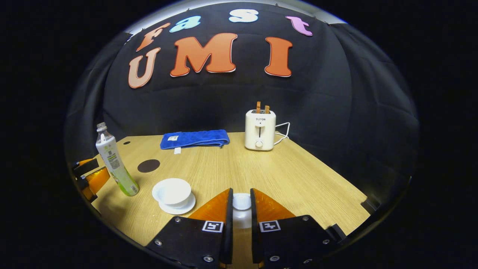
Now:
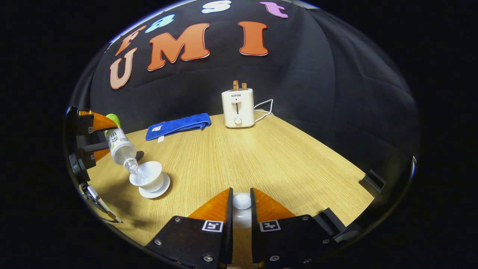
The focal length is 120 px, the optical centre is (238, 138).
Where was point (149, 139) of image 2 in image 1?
[164, 148]
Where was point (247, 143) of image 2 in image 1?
[267, 167]
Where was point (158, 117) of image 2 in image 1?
[175, 126]
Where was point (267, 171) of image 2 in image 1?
[287, 196]
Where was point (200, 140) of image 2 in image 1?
[220, 159]
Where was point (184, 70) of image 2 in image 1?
[208, 82]
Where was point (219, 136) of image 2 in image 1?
[239, 157]
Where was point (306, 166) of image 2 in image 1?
[320, 192]
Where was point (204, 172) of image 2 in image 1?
hidden
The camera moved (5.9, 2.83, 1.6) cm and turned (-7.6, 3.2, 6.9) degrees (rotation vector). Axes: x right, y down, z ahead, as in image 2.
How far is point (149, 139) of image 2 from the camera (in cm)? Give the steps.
In image 1: (164, 148)
Lens distortion: too large to triangulate
Estimated depth ≈ 48.8 cm
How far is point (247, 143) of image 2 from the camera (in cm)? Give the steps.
In image 1: (267, 167)
Lens distortion: too large to triangulate
Estimated depth ≈ 39.3 cm
